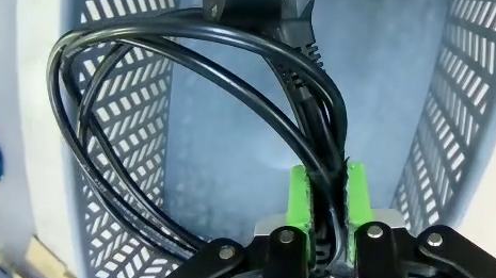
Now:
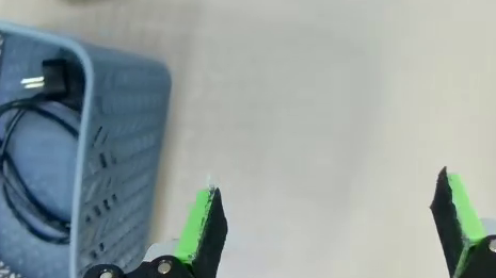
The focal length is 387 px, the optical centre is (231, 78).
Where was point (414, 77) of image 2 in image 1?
out of view
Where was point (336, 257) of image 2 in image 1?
out of view
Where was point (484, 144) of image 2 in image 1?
out of view
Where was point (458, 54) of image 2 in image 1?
out of view
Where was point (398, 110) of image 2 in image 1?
out of view
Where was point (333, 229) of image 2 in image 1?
out of view
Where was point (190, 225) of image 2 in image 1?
on the gripper
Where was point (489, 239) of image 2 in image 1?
on the gripper
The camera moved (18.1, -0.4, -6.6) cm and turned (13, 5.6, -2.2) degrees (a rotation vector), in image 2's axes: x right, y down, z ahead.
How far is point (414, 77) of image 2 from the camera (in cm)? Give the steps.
In image 1: out of view, so can't triangulate
Depth by eye ≈ 27.3 cm
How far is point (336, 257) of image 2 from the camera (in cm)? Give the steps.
In image 1: out of view, so can't triangulate
Depth by eye ≈ 28.9 cm
